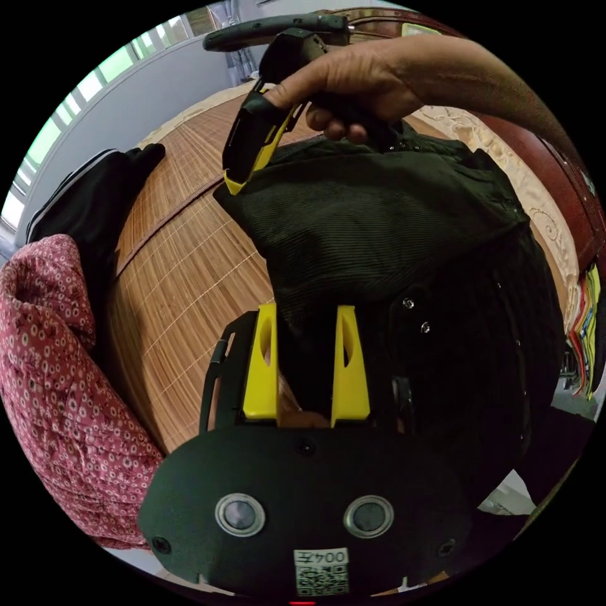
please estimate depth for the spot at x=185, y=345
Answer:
around 19 centimetres
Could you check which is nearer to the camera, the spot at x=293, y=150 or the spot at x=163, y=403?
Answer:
the spot at x=163, y=403
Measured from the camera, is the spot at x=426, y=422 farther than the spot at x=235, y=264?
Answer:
nope
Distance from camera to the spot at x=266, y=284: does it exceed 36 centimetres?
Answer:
nope
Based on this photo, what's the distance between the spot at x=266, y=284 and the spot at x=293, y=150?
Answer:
around 22 centimetres
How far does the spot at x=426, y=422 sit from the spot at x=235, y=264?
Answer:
around 29 centimetres
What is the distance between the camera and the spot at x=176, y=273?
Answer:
around 21 centimetres
